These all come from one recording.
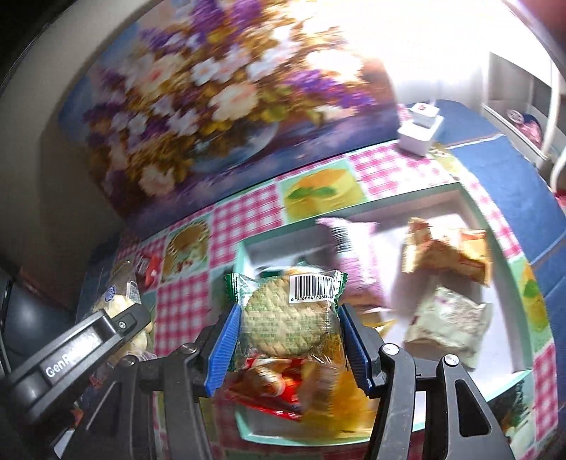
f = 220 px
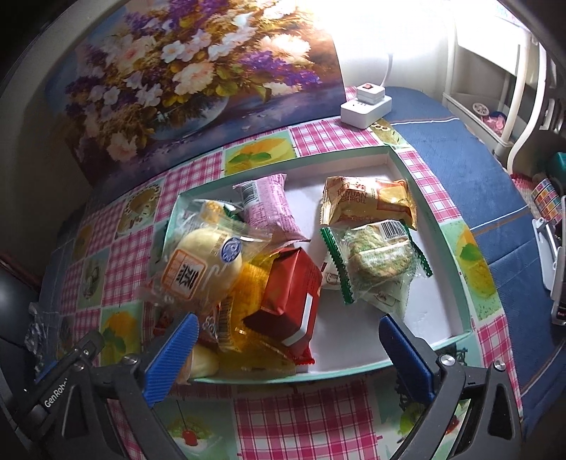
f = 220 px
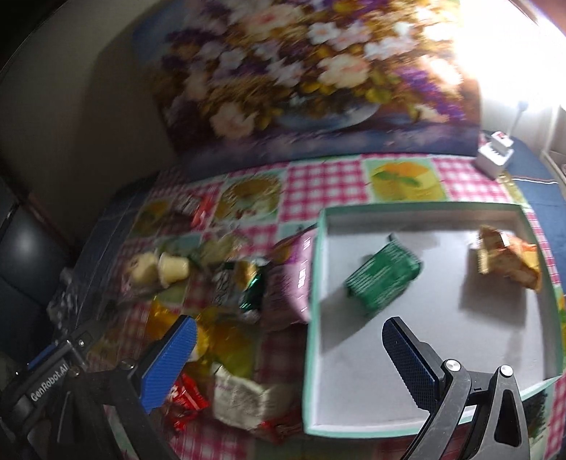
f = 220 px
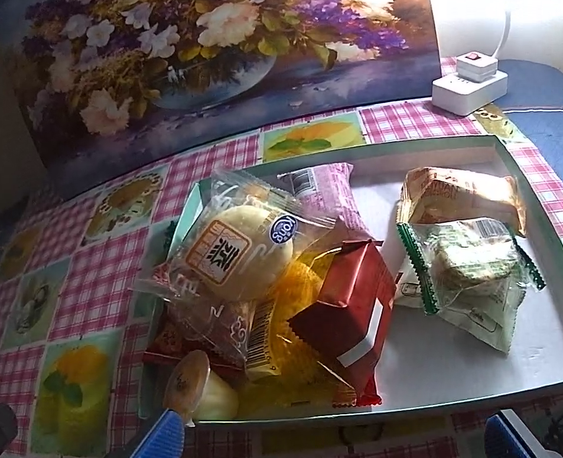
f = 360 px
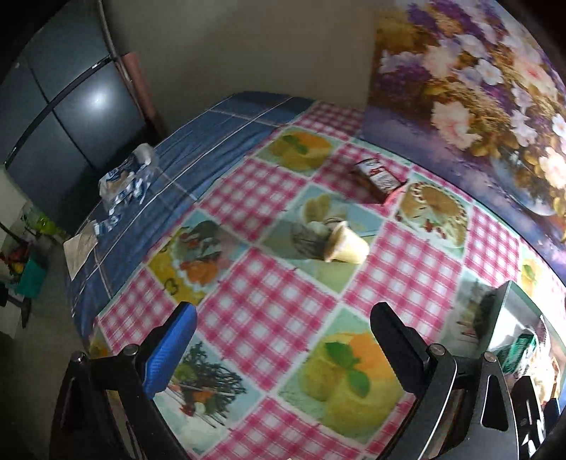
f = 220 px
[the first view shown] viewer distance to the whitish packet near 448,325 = 14.3 centimeters
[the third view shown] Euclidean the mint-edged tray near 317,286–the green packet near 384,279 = 6.5 centimeters
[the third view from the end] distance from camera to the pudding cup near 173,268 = 27.2 centimeters
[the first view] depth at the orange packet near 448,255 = 15.7 centimeters
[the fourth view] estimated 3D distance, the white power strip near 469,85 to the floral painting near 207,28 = 31.5 centimeters
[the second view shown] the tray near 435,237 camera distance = 17.7 centimeters
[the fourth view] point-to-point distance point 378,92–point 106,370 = 41.9 centimeters
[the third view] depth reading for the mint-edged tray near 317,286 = 20.7 centimeters
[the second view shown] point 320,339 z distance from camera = 17.6 centimeters
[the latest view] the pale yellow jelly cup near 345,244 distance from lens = 20.4 centimeters
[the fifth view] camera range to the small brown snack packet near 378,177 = 26.1 centimeters
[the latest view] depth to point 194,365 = 20.1 centimeters
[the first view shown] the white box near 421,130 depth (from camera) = 24.9 centimeters
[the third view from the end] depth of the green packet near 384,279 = 18.4 centimeters
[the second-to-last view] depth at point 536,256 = 22.0 centimeters
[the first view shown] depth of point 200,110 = 26.3 centimeters
